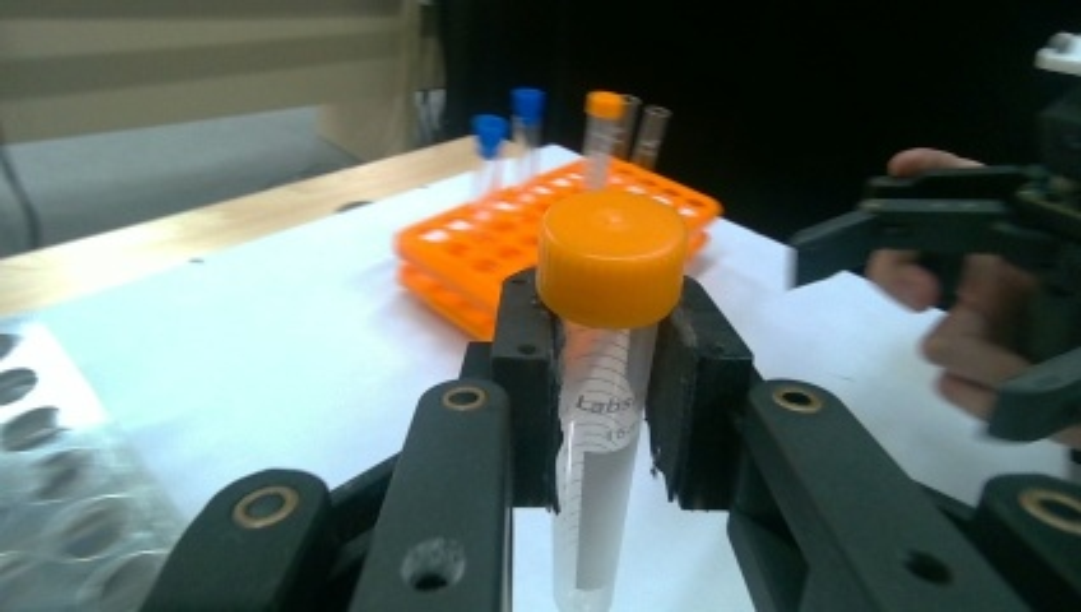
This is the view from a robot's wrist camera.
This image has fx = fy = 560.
**Question:** Ignore everything else; how wide is the orange cap at [613, 235]? [centimeters] Use a full sentence.
**Answer:** For the orange cap at [613, 235], the width is 2.3 centimetres.

**Question:** Say which is nearer to the lens: the orange cap at [613, 235] or the orange rack. Use a full sentence.
**Answer:** Between the orange cap at [613, 235] and the orange rack, the one that comes first in depth is the orange cap.

